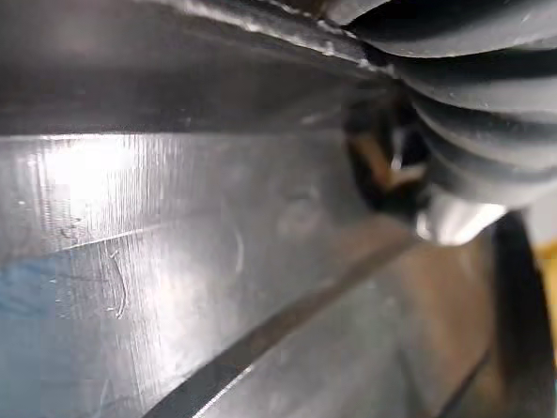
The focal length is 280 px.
Prompt: Point <56, 162> — depth in centimetres? Round it. Answer in a sentence.
Response: Point <56, 162> appears at a camera distance of 7 cm.

Prompt: distance from camera to point <534, 195> in centimetres? Round it. Answer in a sentence.
Response: Point <534, 195> appears at a camera distance of 9 cm.

Prompt: Is point <18, 313> located more distant from the camera compared to point <200, 169>?
Response: no

Prompt: Which of the two, point <361, 325> or point <131, 91>, is further from the camera? Answer in a sentence.
Response: Of point <361, 325> and point <131, 91>, the one sitting further away is point <361, 325>.

Prompt: If I drew a straight line from point <361, 325> to point <131, 91>, how long would it be in centimetres? Round it. Answer in a sentence.
Response: The direct distance between point <361, 325> and point <131, 91> works out to 13 cm.

Prompt: Where along the depth axis is point <12, 372>, counting from the camera in centimetres? Round it. Answer in a sentence.
Response: Seen from the camera, point <12, 372> lies at a depth of 6 cm.

Prompt: Using depth, how far is point <200, 169> from point <12, 372> in centimetres? Round it. Answer in a sentence.
Response: The real-world distance between point <200, 169> and point <12, 372> is approximately 7 cm.

